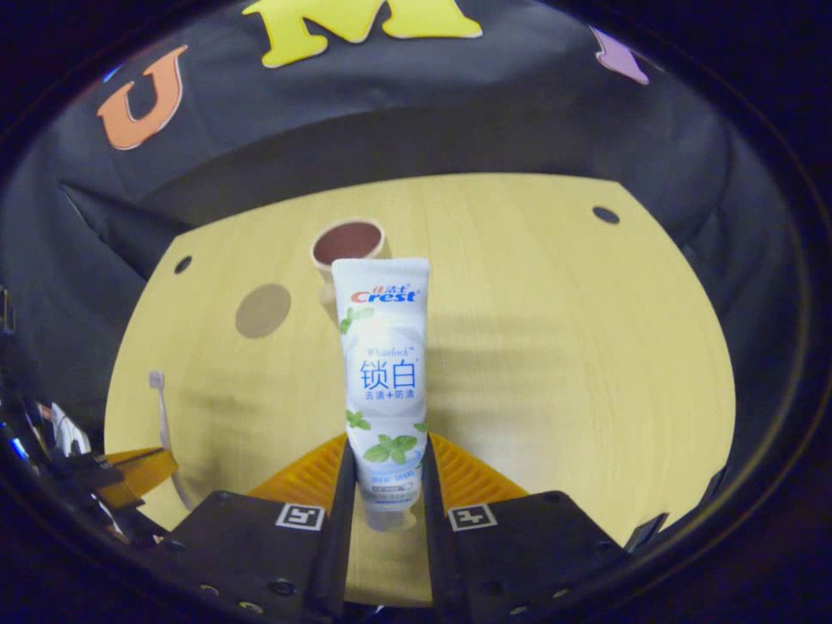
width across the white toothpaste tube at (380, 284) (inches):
1.3
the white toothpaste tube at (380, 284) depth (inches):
4.6
